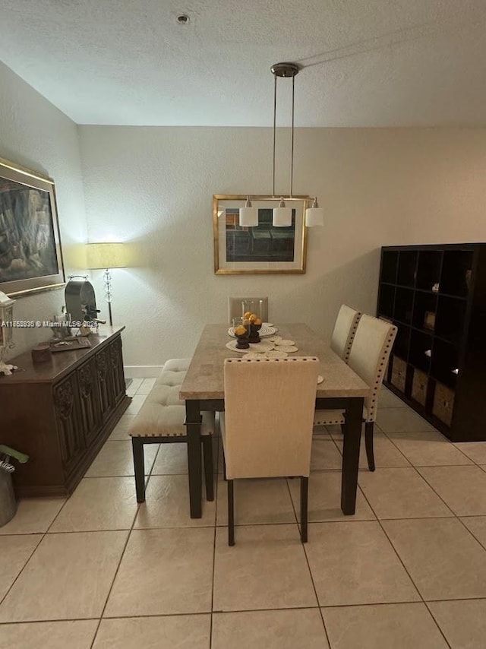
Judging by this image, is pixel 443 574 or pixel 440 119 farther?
pixel 440 119

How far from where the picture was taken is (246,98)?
8.90ft

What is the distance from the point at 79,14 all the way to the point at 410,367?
3.44 m

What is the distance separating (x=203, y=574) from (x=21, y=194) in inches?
101

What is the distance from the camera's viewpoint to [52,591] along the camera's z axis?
1446mm

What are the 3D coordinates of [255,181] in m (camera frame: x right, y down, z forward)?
(0.13, -1.47, 3.48)

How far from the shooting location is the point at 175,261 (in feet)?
11.8

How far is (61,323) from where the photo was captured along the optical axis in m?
2.59

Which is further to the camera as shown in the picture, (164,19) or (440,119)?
(440,119)

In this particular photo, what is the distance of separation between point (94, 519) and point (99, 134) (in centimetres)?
333

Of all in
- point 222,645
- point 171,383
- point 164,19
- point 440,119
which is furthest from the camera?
point 440,119

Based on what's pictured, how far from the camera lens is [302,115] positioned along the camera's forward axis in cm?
308

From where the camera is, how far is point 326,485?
2.08 meters

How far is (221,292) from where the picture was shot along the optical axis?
3678mm

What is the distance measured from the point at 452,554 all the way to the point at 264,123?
356 cm

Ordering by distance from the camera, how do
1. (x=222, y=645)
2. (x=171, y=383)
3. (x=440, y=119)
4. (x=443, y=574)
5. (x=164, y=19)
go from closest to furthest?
(x=222, y=645), (x=443, y=574), (x=164, y=19), (x=171, y=383), (x=440, y=119)

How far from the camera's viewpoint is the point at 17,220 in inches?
90.2

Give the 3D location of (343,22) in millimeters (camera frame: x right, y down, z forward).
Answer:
(542, -1627, 1824)

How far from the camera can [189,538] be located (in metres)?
1.71

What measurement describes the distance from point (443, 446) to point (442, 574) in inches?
46.2

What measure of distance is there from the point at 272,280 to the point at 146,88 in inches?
79.3

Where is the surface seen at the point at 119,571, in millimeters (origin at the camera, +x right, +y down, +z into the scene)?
(-559, 1116, 1533)

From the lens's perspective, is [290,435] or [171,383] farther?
[171,383]
